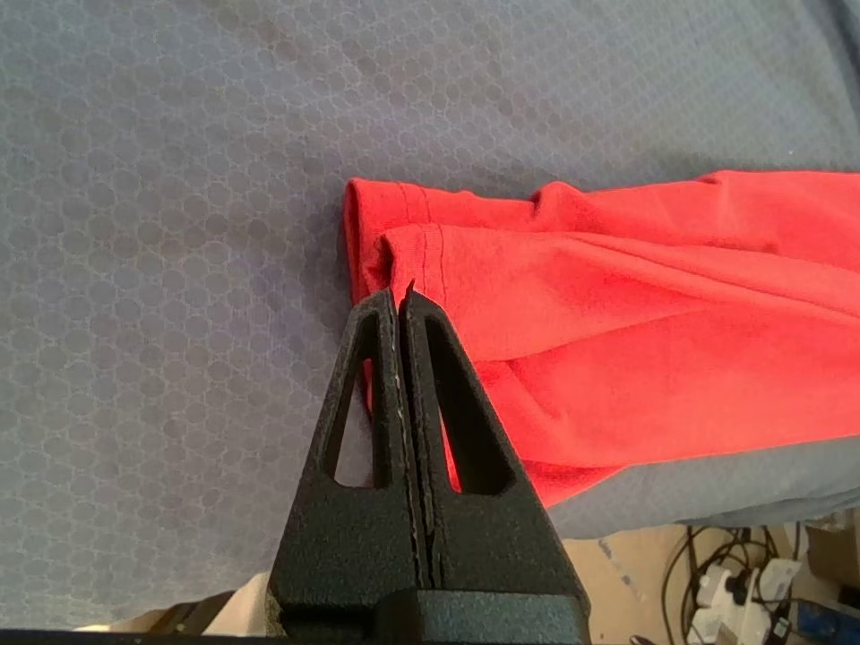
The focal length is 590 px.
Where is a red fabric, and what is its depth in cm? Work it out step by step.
Pixel: (680, 364)
Opposite edges: (630, 188), (636, 463)
Apparent size = √((636 − 630)² + (463 − 188)²) = 275 px
Physical size ≈ 11.9 cm
Depth = focal length × physical size ÷ apparent size = 590 × 11.9 ÷ 275 = 25.5 cm
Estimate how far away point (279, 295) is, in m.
0.191
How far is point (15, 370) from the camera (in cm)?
16.0
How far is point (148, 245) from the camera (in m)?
0.172
